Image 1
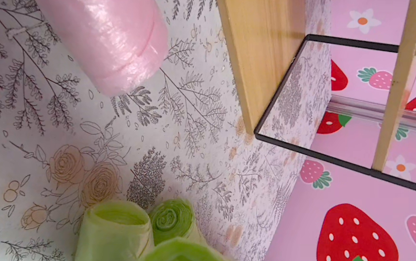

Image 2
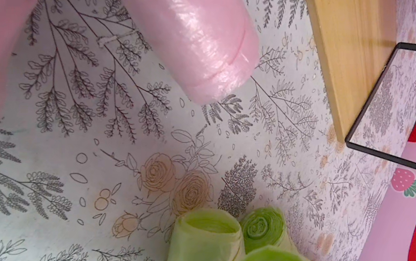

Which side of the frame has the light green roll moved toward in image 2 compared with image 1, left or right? Right
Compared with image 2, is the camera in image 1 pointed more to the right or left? Right
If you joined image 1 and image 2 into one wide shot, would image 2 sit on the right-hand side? No
